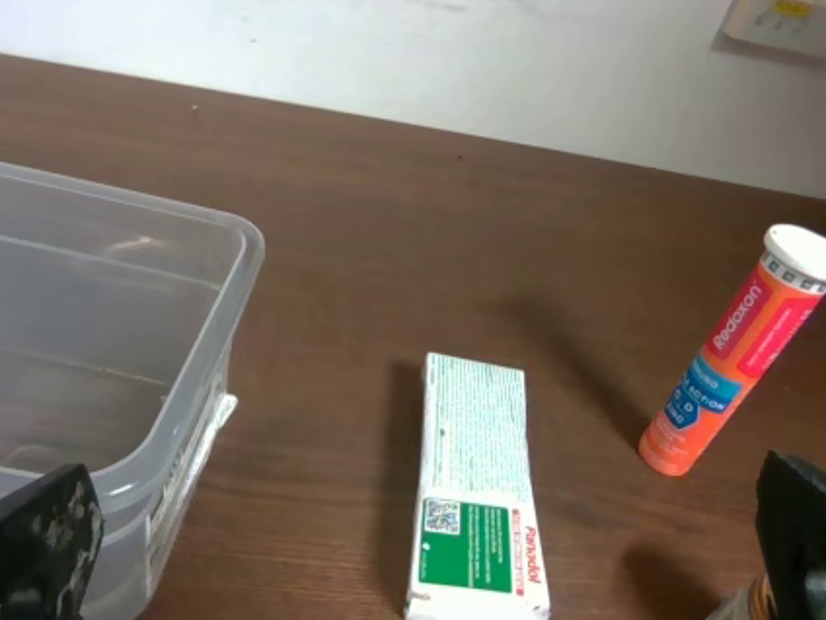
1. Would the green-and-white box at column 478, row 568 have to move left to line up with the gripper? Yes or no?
Yes.
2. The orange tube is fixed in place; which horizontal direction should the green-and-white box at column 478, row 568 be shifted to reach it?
Right.
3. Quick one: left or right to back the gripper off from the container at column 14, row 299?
Right.
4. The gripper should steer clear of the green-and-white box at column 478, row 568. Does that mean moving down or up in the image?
Up.
